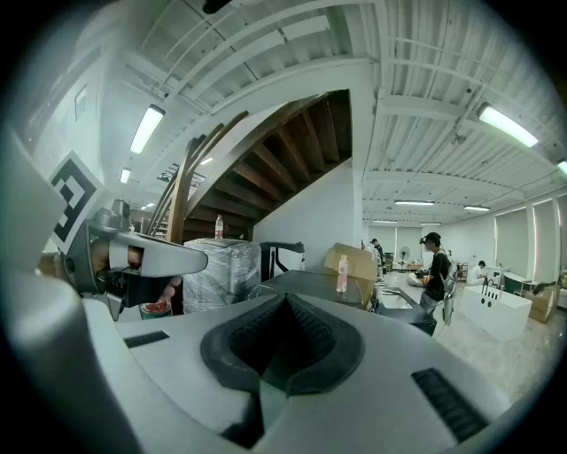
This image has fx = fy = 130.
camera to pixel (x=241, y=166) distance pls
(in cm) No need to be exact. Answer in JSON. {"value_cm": 128}
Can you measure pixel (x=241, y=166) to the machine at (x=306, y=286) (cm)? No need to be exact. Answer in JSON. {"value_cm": 127}
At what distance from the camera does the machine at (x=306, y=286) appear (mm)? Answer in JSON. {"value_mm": 797}
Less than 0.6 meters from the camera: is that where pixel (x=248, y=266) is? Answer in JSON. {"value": false}
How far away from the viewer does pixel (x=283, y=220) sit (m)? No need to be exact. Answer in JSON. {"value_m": 2.28}
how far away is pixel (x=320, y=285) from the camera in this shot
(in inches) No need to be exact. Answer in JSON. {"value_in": 33}
